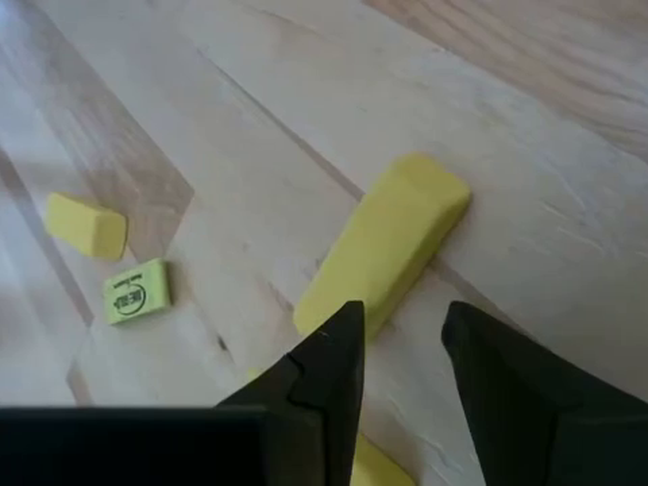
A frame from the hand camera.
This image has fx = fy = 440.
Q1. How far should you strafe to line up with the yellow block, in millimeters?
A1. left: 7

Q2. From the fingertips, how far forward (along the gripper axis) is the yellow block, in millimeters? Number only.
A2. 8

